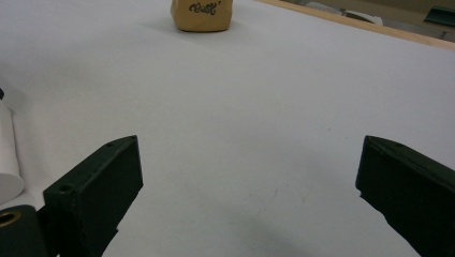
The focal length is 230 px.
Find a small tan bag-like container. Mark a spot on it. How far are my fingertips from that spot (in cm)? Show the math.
Where the fingertips would meet: pixel (245, 146), depth ≈ 11.2 cm
Small tan bag-like container: pixel (200, 15), depth ≈ 28.6 cm
Forward = object depth - fingertip depth = 28.6 - 11.2 = 17.4 cm
Right of the fingertips ≈ -4.2 cm
Down from the fingertips ≈ -14.9 cm
Straight-line distance = √(forward² + right² + down²) = √(17.4² + (-4.2)² + (-14.9)²) = 23.3 cm
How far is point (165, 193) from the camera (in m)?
0.149
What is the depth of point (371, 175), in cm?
8.5
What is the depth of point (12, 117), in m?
0.189
